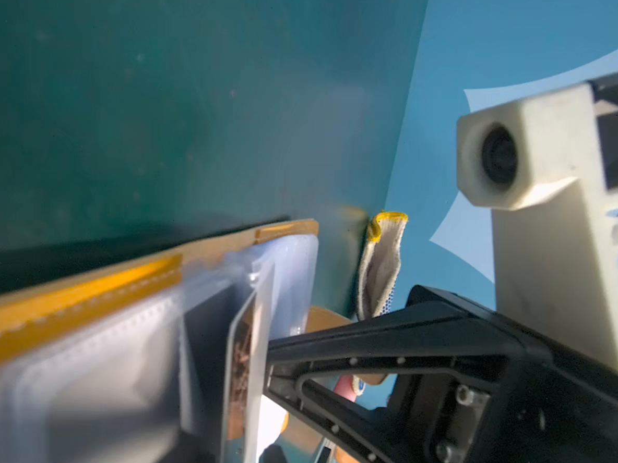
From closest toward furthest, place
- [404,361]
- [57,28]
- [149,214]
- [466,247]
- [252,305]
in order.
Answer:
1. [57,28]
2. [149,214]
3. [252,305]
4. [404,361]
5. [466,247]

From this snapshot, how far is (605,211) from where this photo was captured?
0.115m

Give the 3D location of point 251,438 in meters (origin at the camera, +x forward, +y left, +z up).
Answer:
(0.101, 0.018, -0.059)

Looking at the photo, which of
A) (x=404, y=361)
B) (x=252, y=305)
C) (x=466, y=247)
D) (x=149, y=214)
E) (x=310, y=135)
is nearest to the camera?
(x=149, y=214)

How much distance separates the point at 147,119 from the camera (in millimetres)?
62

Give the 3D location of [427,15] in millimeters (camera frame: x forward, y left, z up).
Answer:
(599, -162, 292)

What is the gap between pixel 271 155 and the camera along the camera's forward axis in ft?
0.398

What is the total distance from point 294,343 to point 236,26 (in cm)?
9.3

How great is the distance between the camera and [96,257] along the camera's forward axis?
5.4 cm

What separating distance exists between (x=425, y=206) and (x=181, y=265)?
596 millimetres

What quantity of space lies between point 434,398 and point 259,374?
6.1 centimetres

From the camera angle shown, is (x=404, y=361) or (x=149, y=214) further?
(x=404, y=361)

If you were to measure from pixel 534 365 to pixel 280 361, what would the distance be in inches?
3.02

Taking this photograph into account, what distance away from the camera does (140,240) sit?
0.064 meters

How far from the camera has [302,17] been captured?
0.420ft

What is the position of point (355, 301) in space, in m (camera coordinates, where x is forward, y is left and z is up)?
(0.427, -0.050, -0.079)

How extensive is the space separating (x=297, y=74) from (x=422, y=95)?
529mm

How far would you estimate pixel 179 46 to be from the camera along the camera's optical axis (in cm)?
6.8

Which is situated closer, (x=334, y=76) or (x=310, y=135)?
(x=310, y=135)

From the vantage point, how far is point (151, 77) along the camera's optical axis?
0.062 m

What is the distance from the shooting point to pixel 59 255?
0.047 metres

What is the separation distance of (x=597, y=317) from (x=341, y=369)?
73 millimetres
